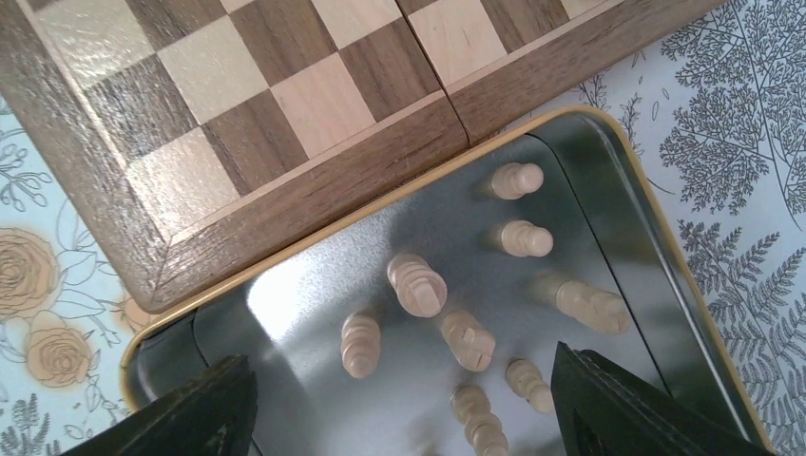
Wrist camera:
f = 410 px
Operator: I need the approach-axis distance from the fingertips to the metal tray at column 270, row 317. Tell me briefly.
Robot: Roughly 0.072m ahead of the tips.
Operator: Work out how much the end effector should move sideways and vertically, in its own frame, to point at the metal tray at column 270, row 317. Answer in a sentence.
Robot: You'd move 0.063m left and 0.039m down.
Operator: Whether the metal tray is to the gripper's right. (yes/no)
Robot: no
